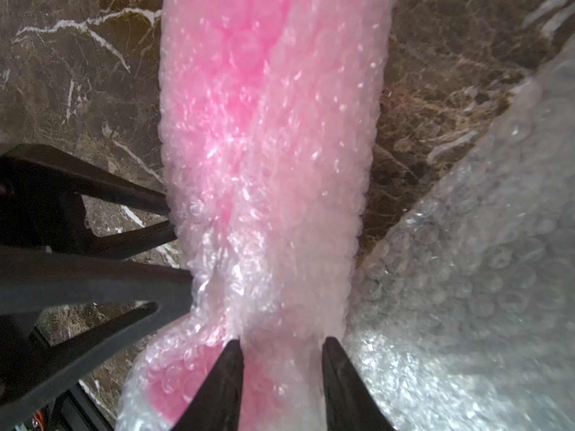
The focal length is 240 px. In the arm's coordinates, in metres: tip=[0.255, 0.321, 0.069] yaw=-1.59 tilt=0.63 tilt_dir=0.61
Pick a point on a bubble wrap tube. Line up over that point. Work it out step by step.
Bubble wrap tube: at (226, 79)
Spot straight below the gripper: (320, 306)
Gap right in the image ≈ -0.013 m
Gap up in the image ≈ 0.093 m
Image right, in the arm's axes = (cos(yaw), sin(yaw)) = (cos(-1.59), sin(-1.59)) = (-0.019, -1.000)
Image up, in the arm's axes = (-sin(yaw), cos(yaw)) = (1.000, -0.019)
Move = gap right · image right + gap up · image up = -0.013 · (-0.019, -1.000) + 0.093 · (1.000, -0.019) = (0.093, 0.011) m
New position = tip + move = (0.255, 0.321) + (0.093, 0.011) = (0.348, 0.332) m
Length of the move = √(0.093² + 0.011²) = 0.094 m
Lined up before moving (within 0.02 m)? 0.094 ≥ 0.02, so no
